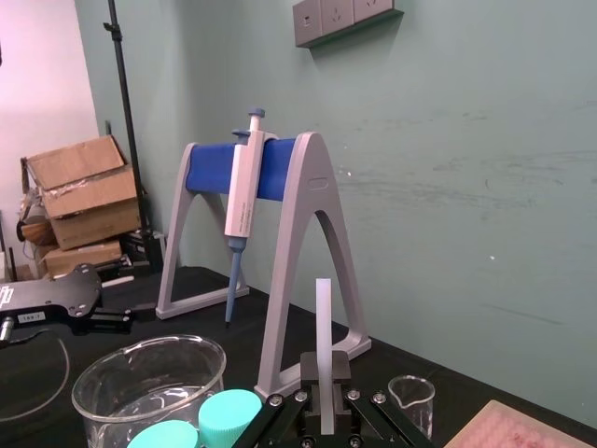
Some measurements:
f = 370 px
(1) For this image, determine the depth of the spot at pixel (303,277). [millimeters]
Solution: 996 millimeters
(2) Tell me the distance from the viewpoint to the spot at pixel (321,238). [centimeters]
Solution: 91.3 centimeters
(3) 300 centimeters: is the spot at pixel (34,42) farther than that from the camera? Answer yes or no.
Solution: No
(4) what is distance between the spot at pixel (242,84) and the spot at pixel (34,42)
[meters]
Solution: 1.656 meters
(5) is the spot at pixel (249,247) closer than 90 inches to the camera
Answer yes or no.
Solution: Yes
